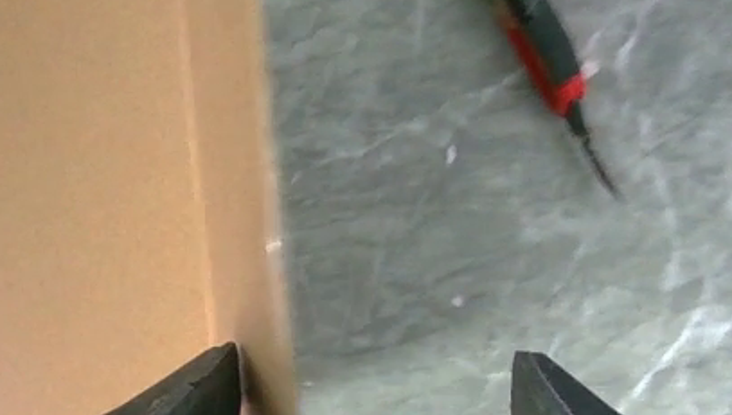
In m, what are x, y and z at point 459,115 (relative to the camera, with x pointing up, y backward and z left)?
(0.041, -0.358, -0.043)

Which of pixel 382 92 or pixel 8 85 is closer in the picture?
pixel 8 85

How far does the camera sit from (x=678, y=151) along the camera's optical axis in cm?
36.0

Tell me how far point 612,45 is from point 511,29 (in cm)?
5.2

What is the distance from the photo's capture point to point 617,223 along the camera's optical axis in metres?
0.362

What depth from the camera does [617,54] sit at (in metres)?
0.358

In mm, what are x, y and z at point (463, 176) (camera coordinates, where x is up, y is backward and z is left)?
(14, -359, -45)

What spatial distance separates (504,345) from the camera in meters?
0.364

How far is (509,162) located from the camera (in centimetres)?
35.9

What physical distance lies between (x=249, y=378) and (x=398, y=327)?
216mm

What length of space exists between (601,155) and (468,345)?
10.8 centimetres

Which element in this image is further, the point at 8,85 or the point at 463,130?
the point at 463,130

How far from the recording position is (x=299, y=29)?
13.96 inches

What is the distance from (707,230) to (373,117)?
167 mm

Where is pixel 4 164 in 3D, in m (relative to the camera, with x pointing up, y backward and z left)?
(0.013, -0.249, 0.112)

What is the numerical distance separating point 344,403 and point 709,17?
0.247 metres

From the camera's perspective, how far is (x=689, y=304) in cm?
36.4

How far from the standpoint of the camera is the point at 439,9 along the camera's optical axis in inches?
13.98

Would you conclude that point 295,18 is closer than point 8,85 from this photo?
No

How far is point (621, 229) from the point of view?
14.25 inches

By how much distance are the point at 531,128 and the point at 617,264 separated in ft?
0.251
